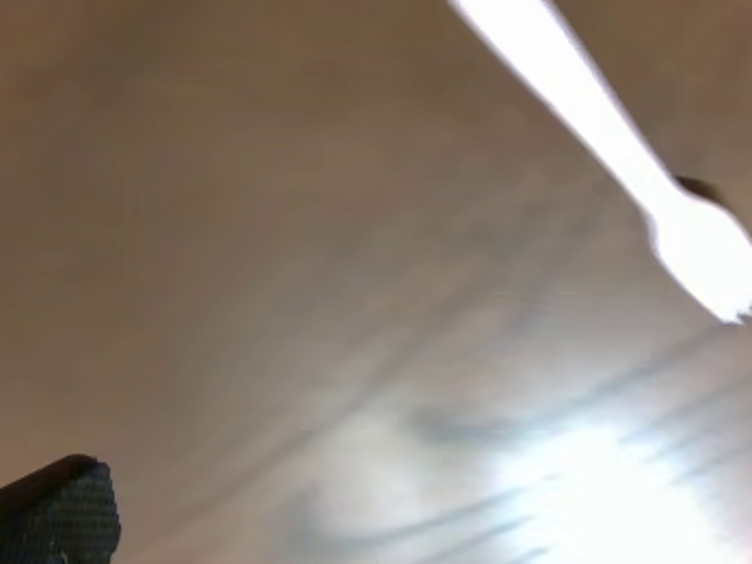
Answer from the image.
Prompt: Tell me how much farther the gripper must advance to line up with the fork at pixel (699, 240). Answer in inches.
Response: 6.1

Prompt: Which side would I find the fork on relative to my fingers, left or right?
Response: right

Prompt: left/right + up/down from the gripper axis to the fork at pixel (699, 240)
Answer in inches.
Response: 3.6 to the right, then 0.9 down

